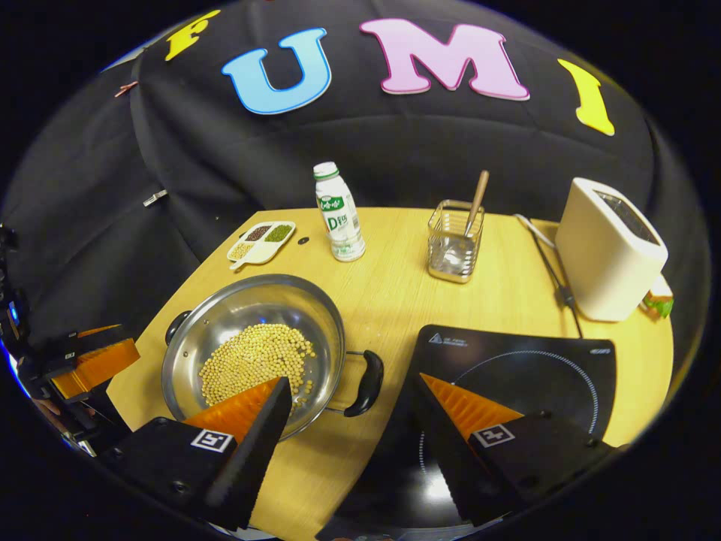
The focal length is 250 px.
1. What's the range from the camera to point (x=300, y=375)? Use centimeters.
27.8
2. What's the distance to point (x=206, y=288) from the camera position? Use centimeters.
53.2
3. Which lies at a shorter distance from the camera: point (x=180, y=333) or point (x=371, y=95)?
point (x=180, y=333)
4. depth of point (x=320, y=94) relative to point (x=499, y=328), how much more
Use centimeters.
18.5
